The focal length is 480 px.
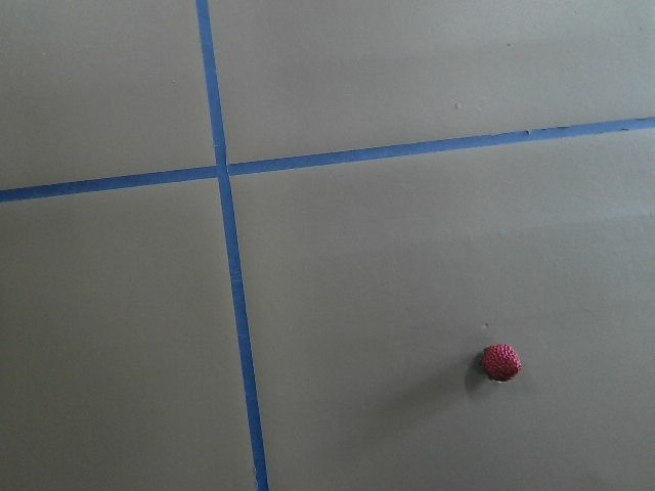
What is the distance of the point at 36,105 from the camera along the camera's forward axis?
0.385 metres

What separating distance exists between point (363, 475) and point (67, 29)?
0.441m

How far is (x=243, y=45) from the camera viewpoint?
1.302 ft

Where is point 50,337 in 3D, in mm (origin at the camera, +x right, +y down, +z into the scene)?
(-222, 71, 381)

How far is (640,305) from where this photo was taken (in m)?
0.413

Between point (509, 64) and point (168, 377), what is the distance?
390 millimetres

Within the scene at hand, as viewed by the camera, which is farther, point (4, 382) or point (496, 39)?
point (496, 39)

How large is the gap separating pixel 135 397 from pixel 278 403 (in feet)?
0.378

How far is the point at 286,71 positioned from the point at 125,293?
8.89 inches

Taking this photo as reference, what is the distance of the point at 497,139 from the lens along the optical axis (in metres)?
0.409

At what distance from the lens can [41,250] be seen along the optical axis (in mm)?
383

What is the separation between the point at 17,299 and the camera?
38.1 cm

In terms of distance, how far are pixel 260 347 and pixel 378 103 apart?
227mm

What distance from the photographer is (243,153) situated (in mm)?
395

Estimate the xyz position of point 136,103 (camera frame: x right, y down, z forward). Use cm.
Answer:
(-15.7, -11.9, 39.0)

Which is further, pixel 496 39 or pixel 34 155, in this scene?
pixel 496 39

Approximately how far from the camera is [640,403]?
0.411 m

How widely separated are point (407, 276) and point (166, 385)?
0.217 metres

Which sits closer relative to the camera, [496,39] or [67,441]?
[67,441]

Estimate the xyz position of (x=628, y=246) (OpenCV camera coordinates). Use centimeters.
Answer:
(26.2, -0.2, 41.4)

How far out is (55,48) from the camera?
387mm
